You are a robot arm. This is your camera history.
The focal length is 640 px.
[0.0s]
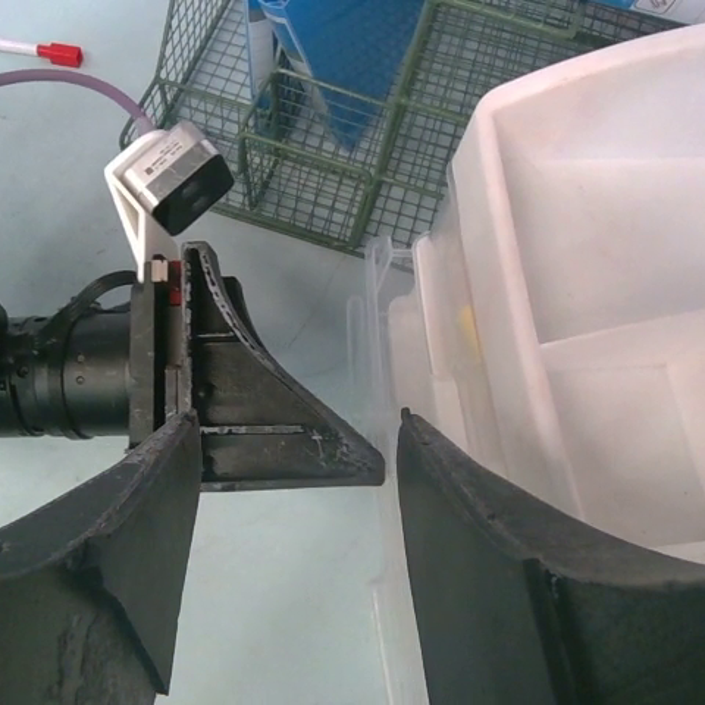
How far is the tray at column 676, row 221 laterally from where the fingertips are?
14.0 centimeters right

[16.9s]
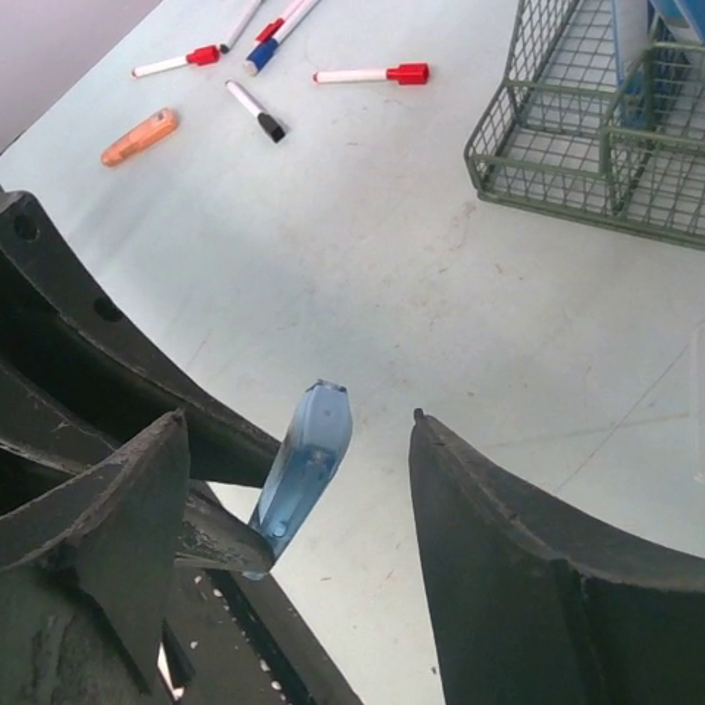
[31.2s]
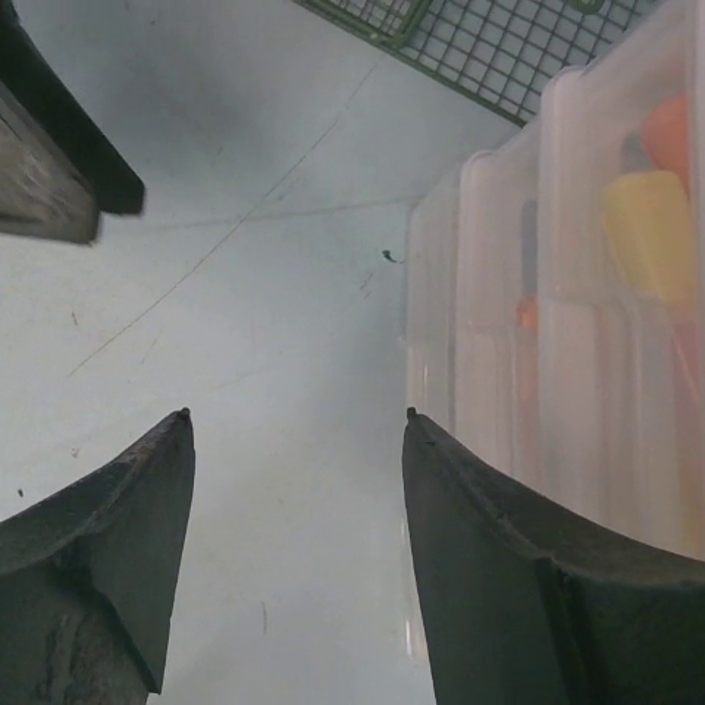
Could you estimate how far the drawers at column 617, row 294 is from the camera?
Approx. 17.1 centimeters

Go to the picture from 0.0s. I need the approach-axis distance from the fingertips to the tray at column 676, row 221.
Approx. 10.4 centimeters

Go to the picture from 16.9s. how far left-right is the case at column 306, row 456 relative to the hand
0.2 centimeters right

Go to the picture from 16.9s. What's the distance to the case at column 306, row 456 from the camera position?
Approx. 14.9 centimeters

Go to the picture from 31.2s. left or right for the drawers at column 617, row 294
Right

